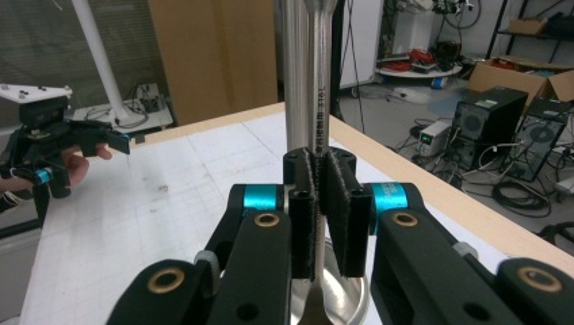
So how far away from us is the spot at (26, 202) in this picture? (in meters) 1.475 meters
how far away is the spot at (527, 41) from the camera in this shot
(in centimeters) 237.6 centimeters
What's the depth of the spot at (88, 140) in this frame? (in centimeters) 41.3 centimeters
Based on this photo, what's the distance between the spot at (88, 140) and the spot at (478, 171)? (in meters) 1.700 meters
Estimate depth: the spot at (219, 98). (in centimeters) 203.6 centimeters
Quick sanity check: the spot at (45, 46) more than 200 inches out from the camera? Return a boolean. false
